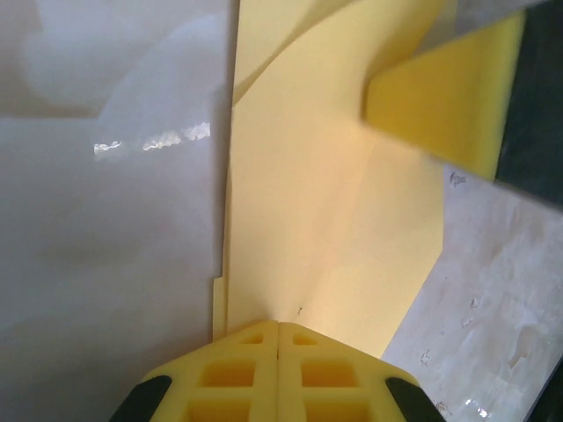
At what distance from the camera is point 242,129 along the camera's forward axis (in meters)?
0.080

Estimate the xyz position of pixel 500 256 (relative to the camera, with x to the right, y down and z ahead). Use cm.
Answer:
(12.4, 2.3, 18.9)

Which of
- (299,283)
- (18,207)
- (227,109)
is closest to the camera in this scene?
(18,207)

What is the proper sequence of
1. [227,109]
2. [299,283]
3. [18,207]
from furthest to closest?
[299,283] → [227,109] → [18,207]

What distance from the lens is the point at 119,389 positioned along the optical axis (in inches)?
2.84

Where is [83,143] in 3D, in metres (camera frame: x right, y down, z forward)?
(-0.035, -0.013, 0.062)

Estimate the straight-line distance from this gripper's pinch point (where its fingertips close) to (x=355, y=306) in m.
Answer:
0.035

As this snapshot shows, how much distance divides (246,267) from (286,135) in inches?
1.37

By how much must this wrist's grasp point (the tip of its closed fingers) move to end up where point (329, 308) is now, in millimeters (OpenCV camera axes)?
(16, -5, 14)

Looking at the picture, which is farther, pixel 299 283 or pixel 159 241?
pixel 299 283

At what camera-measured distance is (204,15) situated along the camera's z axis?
0.071m

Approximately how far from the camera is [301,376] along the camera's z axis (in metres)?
0.065

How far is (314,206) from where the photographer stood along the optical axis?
0.321ft

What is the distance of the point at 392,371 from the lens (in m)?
0.066

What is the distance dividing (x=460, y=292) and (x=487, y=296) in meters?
0.035

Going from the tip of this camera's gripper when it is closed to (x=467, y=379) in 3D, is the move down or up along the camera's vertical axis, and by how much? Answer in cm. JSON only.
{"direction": "down", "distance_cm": 5.5}

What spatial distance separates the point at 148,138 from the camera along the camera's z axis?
0.068 meters

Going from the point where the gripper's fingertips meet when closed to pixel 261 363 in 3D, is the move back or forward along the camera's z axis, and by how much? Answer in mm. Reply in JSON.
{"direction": "back", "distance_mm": 25}

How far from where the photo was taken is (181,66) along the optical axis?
70 millimetres

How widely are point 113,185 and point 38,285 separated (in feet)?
0.072

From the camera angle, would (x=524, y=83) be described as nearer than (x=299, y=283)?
Yes

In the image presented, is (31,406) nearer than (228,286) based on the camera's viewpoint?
Yes

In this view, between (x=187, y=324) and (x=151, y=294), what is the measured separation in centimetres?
1.2

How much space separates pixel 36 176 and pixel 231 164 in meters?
0.038

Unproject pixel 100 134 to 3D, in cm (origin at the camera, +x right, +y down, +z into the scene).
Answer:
(-3.2, -1.5, 6.3)

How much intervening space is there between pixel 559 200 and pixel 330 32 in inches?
2.60

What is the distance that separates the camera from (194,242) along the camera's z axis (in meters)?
0.078
